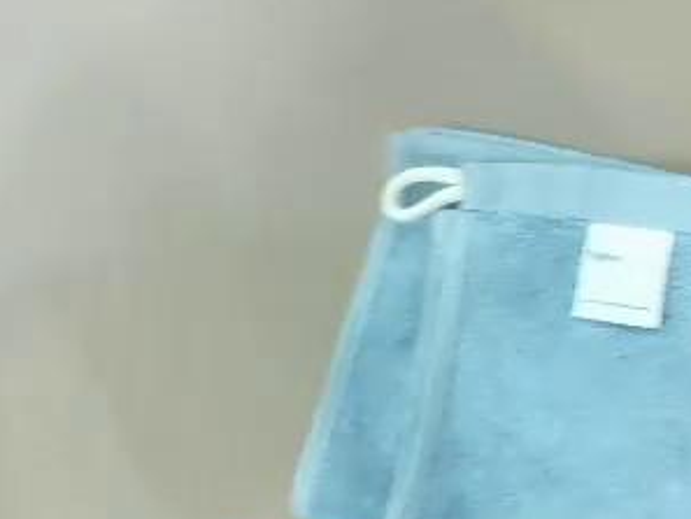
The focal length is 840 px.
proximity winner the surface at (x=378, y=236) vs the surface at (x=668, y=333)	The surface at (x=668, y=333)
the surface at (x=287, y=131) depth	15.1 inches
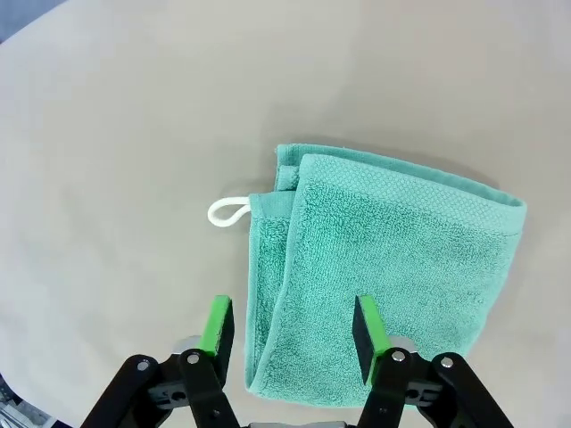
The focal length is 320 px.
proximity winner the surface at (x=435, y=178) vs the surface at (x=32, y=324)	The surface at (x=435, y=178)
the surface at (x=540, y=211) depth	7.4 inches
